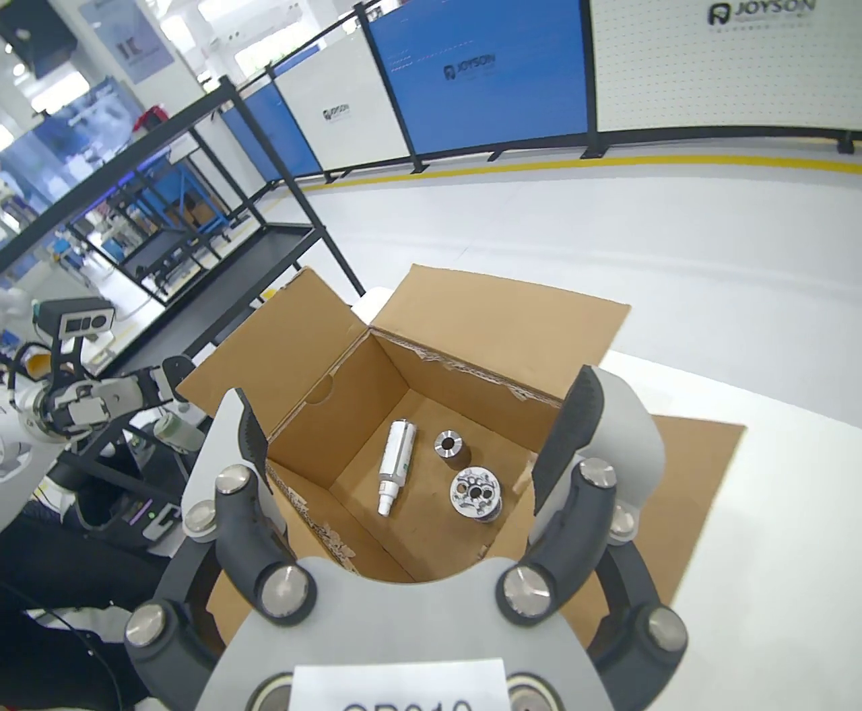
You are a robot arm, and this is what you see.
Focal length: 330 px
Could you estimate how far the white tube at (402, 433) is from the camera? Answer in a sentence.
Seen from the camera, the white tube at (402, 433) lies at a depth of 18.5 inches.
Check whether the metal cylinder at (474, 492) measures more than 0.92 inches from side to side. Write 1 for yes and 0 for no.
1
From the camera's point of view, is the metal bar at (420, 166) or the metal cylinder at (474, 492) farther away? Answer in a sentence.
Comparing the metal bar at (420, 166) and the metal cylinder at (474, 492), the more distant object is the metal bar.
